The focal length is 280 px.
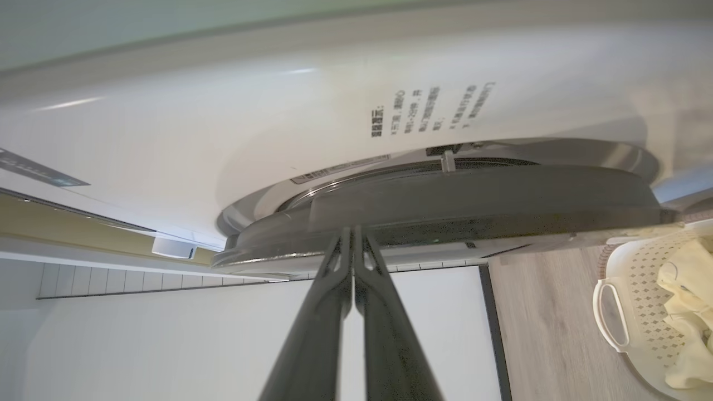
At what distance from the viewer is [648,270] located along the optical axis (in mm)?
396

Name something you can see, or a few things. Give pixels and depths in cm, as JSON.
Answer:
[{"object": "basket", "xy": [613, 301], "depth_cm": 41.0}]

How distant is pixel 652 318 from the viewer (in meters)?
0.397

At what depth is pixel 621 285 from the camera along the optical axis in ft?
1.343
